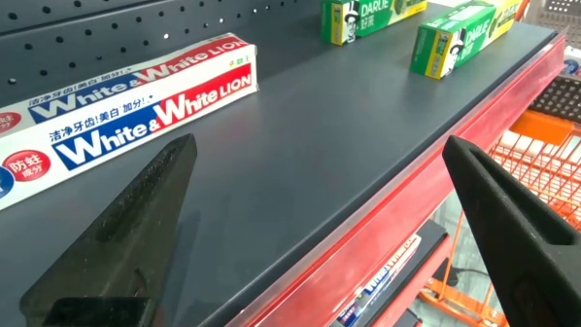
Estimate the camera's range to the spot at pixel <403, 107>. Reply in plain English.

Roughly 26.3 centimetres.

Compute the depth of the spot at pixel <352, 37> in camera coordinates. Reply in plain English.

Its depth is about 36.1 centimetres.

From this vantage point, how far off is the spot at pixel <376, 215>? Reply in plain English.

18.9 centimetres or so.

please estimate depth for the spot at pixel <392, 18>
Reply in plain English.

Roughly 40.9 centimetres.

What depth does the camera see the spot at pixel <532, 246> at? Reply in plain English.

Roughly 7.6 centimetres.

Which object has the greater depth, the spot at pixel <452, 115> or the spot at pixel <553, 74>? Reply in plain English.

Farther: the spot at pixel <553, 74>

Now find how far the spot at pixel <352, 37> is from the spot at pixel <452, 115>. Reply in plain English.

Just about 16.0 centimetres.

